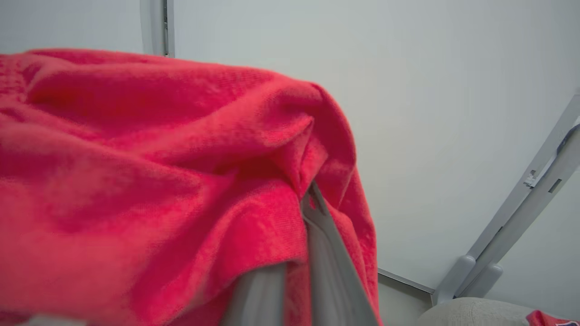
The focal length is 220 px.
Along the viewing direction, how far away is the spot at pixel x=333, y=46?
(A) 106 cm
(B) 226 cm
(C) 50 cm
C
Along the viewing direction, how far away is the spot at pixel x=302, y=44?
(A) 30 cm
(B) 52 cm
B
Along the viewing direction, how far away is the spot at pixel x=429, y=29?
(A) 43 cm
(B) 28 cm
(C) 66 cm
A
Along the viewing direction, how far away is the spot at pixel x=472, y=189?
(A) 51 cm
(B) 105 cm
A
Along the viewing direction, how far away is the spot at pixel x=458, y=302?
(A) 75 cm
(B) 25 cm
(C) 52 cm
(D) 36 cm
D
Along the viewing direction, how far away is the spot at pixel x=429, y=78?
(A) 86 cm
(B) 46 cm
B
